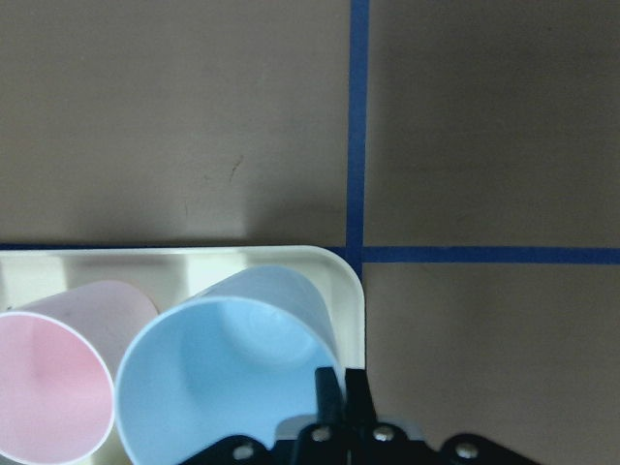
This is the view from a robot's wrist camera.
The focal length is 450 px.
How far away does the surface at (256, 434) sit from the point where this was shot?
Its depth is about 187 mm.

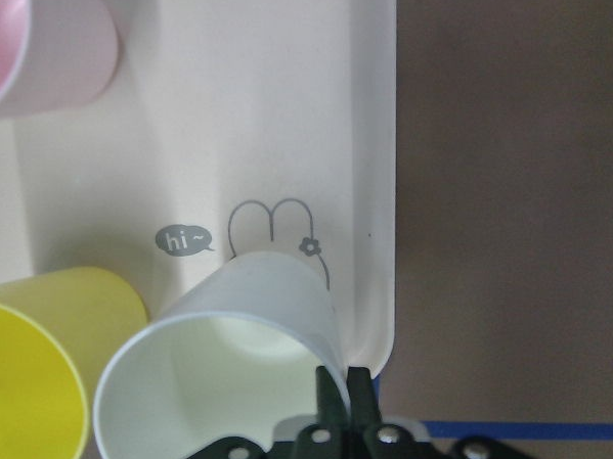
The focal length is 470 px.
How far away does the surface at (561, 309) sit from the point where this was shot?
Its depth is about 237 mm.

